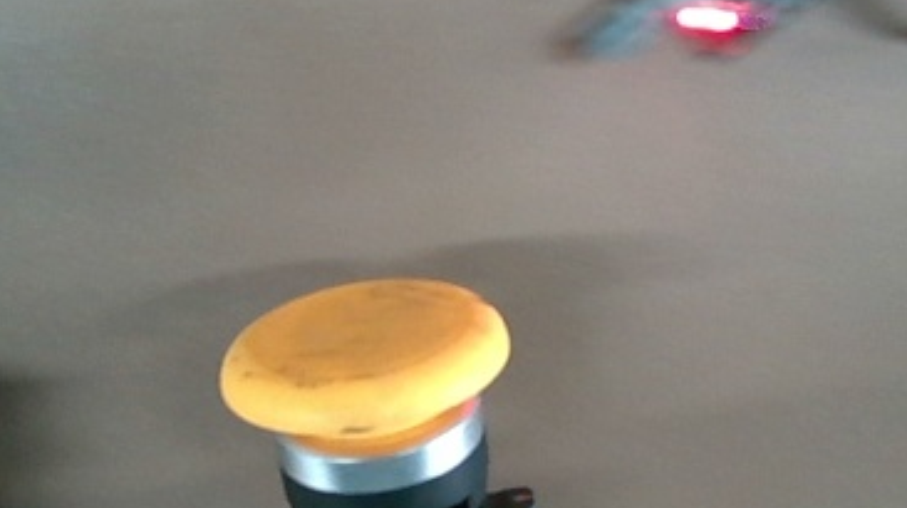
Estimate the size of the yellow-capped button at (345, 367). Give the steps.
Actual size ~ 3.7 cm
Opposite edges: (221, 367), (501, 367)
Size in the image = 501 - 221 = 280 px
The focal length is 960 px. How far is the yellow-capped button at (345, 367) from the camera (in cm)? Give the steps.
Distance from the camera = focal length * actual size / size in the image = 960 * 3.7 / 280 = 12.7 cm
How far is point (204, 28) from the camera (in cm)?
15.3
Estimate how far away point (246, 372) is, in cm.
12.7
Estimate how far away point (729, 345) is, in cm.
17.6
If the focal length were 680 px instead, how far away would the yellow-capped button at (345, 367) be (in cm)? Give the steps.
Distance from the camera = focal length * actual size / size in the image = 680 * 3.7 / 280 = 9.0 cm
